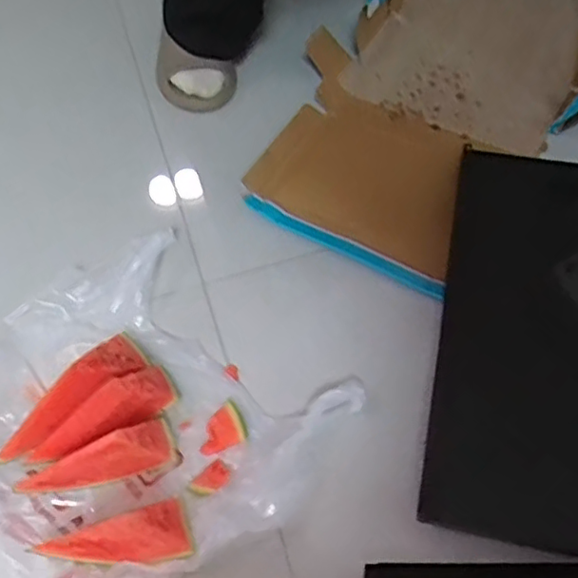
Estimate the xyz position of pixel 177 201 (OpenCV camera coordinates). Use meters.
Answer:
(-0.139, -0.109, 0.767)

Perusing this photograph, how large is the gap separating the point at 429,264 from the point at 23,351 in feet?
1.71

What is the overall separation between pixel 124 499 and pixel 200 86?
0.56 meters

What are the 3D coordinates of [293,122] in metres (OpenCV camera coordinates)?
(0.006, -0.231, 0.855)

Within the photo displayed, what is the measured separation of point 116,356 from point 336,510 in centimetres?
25.4

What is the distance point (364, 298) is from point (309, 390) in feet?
0.39

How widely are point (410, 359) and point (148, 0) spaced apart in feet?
2.54

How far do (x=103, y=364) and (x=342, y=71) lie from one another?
0.57 meters

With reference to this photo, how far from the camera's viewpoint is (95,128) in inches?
36.29

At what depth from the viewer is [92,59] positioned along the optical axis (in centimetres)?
103.8

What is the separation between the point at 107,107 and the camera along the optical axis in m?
0.94

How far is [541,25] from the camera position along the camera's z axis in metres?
0.83

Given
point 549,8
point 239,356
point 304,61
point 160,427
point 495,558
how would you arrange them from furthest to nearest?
point 304,61
point 549,8
point 239,356
point 160,427
point 495,558

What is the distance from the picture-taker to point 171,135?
0.87 meters

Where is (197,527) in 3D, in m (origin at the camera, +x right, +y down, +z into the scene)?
(-0.081, 0.210, 0.543)

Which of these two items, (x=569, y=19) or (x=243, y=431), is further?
(x=569, y=19)

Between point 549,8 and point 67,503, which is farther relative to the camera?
point 549,8

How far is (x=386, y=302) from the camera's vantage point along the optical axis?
0.67 m

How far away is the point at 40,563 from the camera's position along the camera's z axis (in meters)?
0.54

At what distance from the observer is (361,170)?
85.3cm

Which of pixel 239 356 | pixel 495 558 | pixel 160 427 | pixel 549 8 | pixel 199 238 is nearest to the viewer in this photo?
pixel 495 558

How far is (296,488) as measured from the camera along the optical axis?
1.849ft

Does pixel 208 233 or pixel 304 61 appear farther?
pixel 304 61
